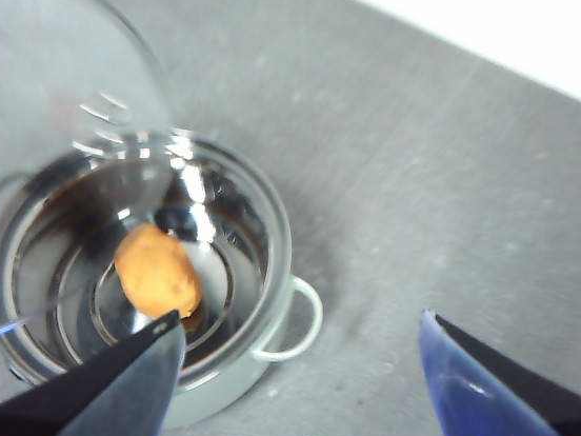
What's the camera's distance to point (x=232, y=375)? (Unit: inches) Round it.
Answer: 14 in
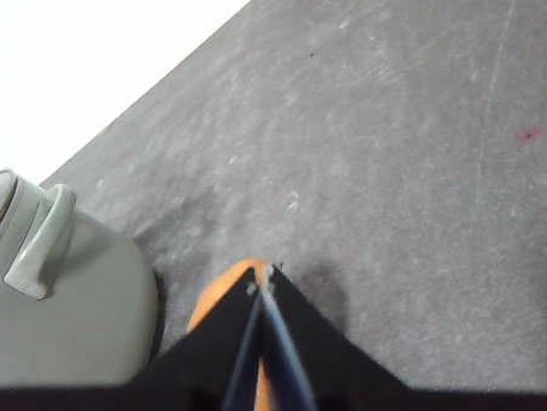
What's the camera's distance to point (x=139, y=276)? (Unit: inches) Round it.
Answer: 15 in
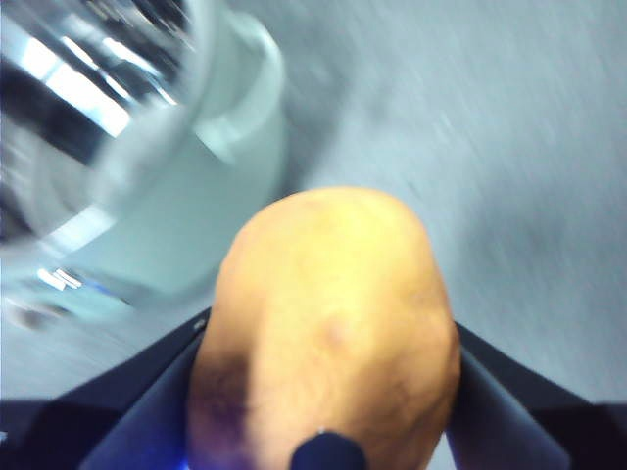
What's the camera's distance to the orange-brown potato at pixel (x=328, y=353)? (Unit: inches) Round it.
Answer: 3 in
